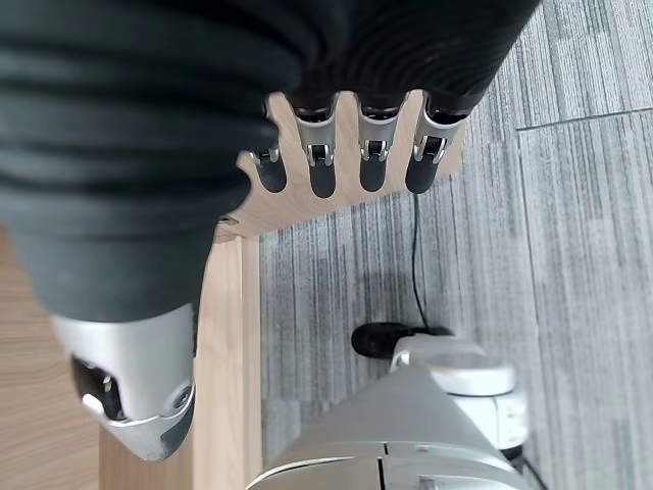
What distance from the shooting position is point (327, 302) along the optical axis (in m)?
0.639

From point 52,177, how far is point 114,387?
0.167 ft

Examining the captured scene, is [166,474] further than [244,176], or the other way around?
[166,474]

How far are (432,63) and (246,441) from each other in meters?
0.668

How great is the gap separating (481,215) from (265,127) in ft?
1.948

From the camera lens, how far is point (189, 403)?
0.337ft

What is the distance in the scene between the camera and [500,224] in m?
0.555

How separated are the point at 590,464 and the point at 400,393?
20.01 inches

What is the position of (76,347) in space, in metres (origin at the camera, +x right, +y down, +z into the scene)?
(-0.048, 0.018, 0.067)

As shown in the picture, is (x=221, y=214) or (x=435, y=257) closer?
(x=221, y=214)

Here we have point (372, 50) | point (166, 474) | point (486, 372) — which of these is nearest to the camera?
point (372, 50)

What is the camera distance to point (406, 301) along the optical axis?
0.591 meters

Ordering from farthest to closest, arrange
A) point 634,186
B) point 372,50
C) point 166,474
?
1. point 166,474
2. point 634,186
3. point 372,50

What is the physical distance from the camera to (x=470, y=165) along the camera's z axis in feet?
1.893

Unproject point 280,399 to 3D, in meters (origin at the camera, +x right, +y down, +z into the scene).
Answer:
(-0.061, 0.277, 0.647)

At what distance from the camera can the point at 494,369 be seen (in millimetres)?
282

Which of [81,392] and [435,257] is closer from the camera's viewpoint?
[81,392]

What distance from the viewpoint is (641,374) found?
1.561 feet

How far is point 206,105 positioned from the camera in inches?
1.96

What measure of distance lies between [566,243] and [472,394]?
404 mm

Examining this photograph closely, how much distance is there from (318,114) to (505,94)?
2.003 ft

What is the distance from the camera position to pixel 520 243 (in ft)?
1.779

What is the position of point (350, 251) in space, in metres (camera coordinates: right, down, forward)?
(0.080, -0.020, 0.633)
